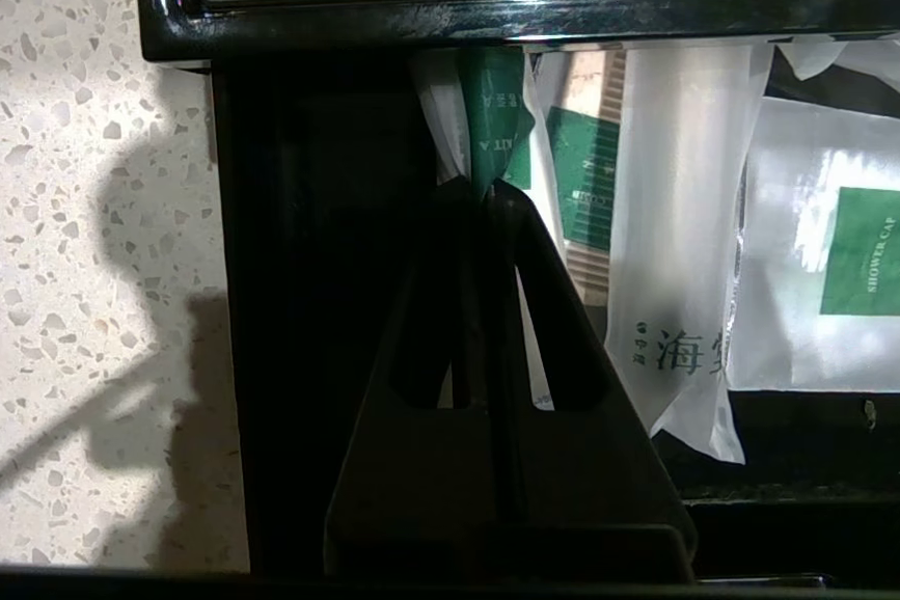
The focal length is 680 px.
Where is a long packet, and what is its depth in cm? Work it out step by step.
Pixel: (674, 248)
Edges: (610, 241), (739, 251)
Apparent size = √((739 − 610)² + (251 − 241)²) = 129 px
Physical size ≈ 2.9 cm
Depth = focal length × physical size ÷ apparent size = 680 × 2.9 ÷ 129 = 15.3 cm
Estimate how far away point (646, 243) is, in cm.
14.6
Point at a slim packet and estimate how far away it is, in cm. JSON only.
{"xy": [494, 116], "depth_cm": 13.1}
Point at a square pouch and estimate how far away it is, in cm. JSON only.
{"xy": [898, 257], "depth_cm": 15.1}
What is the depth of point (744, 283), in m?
0.157
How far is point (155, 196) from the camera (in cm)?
17.8
